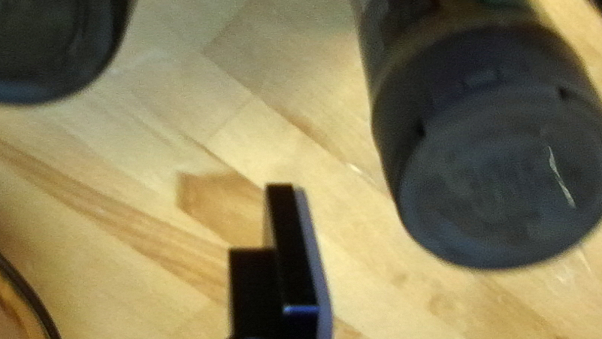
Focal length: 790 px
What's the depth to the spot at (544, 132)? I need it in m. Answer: 0.143 meters
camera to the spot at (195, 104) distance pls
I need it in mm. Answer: 270 millimeters
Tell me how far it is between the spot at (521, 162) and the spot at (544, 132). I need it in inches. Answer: 0.3 inches
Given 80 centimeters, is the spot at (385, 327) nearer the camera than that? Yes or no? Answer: yes
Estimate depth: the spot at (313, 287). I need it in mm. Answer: 118 millimeters
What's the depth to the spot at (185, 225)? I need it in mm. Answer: 302 millimeters
